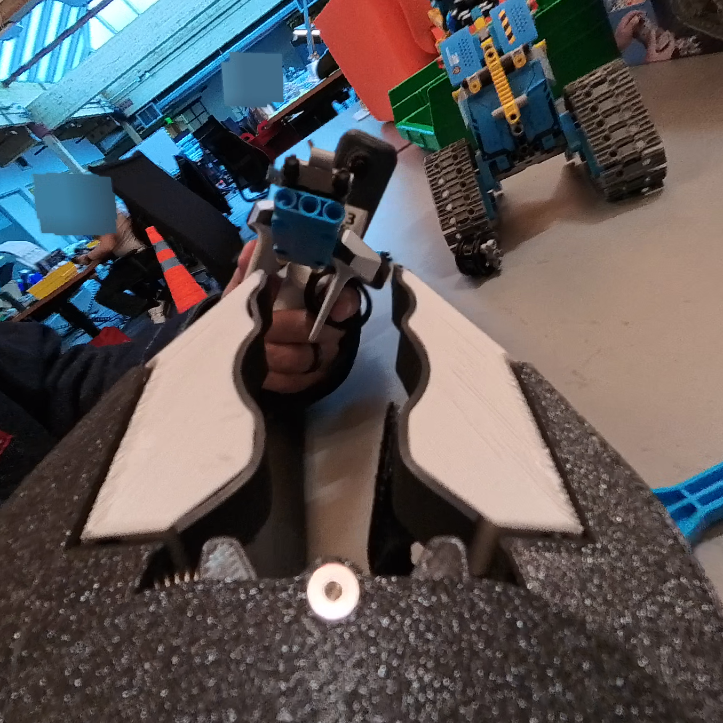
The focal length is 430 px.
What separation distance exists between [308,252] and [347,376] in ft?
0.612

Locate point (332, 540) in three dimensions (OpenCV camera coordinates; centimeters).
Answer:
(-1.8, 9.4, 24.2)

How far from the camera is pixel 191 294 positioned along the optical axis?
102.11 inches

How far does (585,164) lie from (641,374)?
0.259m

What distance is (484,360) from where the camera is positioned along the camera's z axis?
0.316 ft

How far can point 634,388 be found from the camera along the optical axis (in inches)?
8.50

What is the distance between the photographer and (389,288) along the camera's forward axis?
408mm

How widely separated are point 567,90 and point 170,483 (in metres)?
0.371

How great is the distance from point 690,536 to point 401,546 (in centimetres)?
11.0

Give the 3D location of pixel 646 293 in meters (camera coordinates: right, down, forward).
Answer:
(0.159, -0.040, 0.250)

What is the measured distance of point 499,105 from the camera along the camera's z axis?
0.309 m

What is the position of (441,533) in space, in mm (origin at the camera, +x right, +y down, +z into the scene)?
(12, 27, 73)

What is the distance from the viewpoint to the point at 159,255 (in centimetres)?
256.5

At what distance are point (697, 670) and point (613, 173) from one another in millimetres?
328

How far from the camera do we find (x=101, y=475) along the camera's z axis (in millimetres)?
70

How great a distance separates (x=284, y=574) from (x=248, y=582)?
0.186 metres

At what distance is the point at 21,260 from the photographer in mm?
3255

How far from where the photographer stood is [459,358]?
0.097 metres
